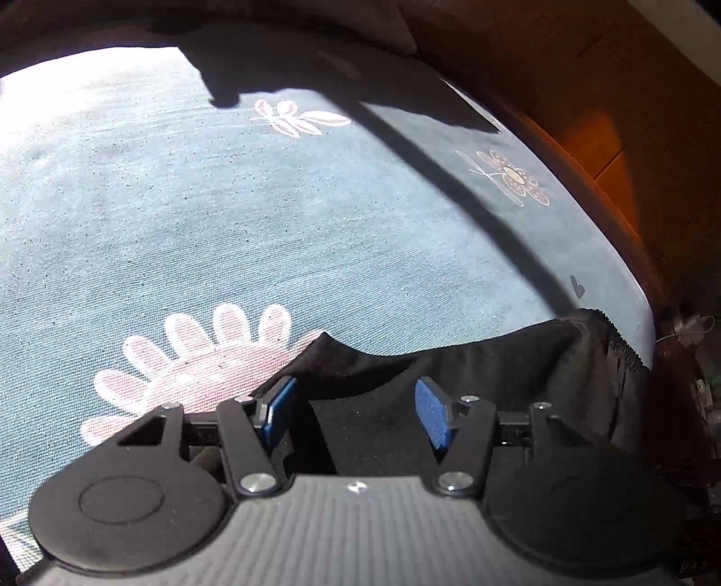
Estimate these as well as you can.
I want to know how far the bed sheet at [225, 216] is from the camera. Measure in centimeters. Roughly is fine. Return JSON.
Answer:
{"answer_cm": 20}
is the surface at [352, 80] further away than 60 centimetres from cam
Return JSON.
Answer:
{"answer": false}
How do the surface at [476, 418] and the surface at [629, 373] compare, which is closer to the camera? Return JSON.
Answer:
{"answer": "surface at [476, 418]"}
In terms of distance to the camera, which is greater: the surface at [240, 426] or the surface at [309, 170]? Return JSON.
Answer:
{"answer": "surface at [309, 170]"}
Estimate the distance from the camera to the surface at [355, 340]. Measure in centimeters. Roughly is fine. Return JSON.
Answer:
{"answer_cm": 19}
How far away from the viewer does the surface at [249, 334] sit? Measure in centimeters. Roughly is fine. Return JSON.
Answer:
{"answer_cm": 17}
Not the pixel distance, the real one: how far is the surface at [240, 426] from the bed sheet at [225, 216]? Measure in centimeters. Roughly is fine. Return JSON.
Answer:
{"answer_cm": 16}
